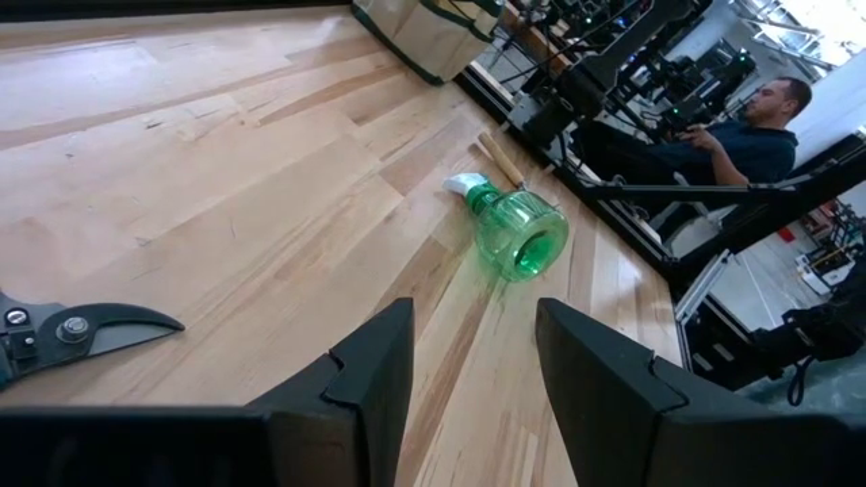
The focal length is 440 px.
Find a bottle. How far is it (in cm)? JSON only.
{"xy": [521, 232], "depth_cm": 42.1}
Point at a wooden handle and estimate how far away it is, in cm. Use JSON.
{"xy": [489, 142], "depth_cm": 65.6}
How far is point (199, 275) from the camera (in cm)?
27.4
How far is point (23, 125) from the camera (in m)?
0.264
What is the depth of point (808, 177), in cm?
66.3
